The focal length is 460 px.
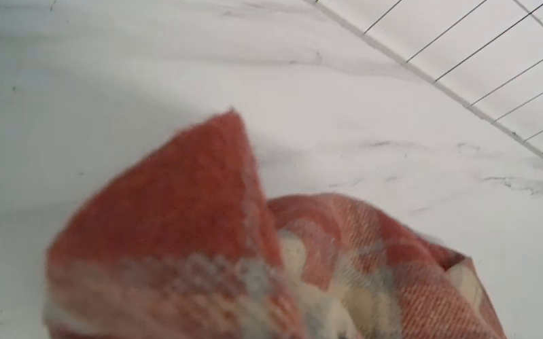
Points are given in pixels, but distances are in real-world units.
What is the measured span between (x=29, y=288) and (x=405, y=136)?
14.65 inches

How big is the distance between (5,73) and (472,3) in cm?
47.3

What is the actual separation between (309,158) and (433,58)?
28.5 centimetres

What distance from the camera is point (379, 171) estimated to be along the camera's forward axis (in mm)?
440

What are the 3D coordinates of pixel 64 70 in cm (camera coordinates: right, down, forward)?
(-12.9, -6.0, 29.2)

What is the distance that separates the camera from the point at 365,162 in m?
0.43

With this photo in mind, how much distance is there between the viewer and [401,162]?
47.0 centimetres

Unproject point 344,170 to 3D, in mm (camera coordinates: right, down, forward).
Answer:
(68, -2, 413)

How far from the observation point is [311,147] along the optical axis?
0.40 metres

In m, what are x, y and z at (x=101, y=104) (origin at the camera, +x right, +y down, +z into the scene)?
(-0.108, -0.041, 0.299)

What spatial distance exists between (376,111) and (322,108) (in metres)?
0.08

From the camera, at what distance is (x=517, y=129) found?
2.223 ft

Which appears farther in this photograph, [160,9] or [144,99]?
[160,9]

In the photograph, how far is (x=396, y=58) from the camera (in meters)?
0.56

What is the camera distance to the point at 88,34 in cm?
31.1

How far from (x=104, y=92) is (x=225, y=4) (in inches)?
5.87

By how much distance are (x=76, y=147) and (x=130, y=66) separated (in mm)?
70

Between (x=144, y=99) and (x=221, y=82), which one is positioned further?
(x=221, y=82)

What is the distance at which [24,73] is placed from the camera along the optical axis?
0.28 metres

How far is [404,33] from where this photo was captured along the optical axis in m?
0.54
